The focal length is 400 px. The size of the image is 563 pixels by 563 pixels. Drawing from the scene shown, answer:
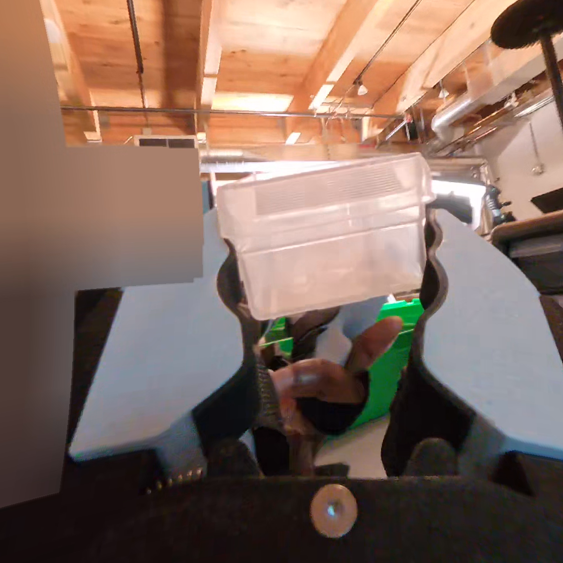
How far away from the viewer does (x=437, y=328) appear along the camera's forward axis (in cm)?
7.9

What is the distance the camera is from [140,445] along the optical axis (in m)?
0.067

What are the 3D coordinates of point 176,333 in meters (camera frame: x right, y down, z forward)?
(-0.020, 0.010, 0.084)

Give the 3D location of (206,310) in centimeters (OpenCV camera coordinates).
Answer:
(-1.5, 0.5, 8.9)

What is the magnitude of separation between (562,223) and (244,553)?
30.3cm

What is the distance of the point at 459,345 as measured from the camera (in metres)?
0.075

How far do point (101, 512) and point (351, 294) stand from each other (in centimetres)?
7.5

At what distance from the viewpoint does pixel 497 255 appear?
97 mm

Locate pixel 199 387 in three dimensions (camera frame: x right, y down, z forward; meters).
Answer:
(-0.014, 0.018, 0.074)

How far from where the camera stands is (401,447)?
0.682 ft

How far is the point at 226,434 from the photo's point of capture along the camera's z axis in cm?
7.7

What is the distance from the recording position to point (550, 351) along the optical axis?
0.073 m

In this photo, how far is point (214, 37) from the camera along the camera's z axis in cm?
318.3

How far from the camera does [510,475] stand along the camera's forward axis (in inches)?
2.39
